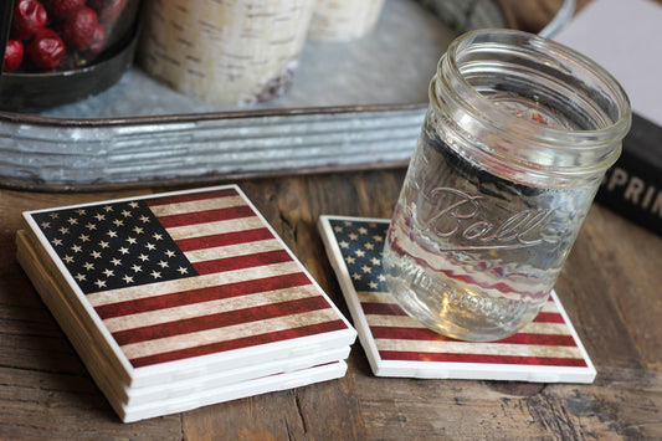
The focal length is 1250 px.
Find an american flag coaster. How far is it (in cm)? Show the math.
Location: (183, 285)
Edges: (31, 242), (354, 332)
Apparent size = sqrt((354 - 31)^2 + (332 - 242)^2) = 335 px
Physical size: about 12.6 cm
Distance from the camera = focal length * physical size / apparent size = 1250 * 12.6 / 335 = 47.0 cm
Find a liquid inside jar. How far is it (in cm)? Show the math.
Location: (478, 236)
Edges: (446, 333), (523, 100)
Apparent size = sqrt((523 - 446)^2 + (333 - 100)^2) = 245 px
Physical size: about 9.7 cm
Distance from the camera = focal length * physical size / apparent size = 1250 * 9.7 / 245 = 49.5 cm
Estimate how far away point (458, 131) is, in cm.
47.7
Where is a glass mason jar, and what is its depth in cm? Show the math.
Location: (501, 181)
Edges: (441, 333), (553, 42)
Apparent size = sqrt((553 - 441)^2 + (333 - 42)^2) = 312 px
Physical size: about 12.3 cm
Distance from the camera = focal length * physical size / apparent size = 1250 * 12.3 / 312 = 49.3 cm
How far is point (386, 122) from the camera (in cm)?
58.6
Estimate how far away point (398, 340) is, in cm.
50.2
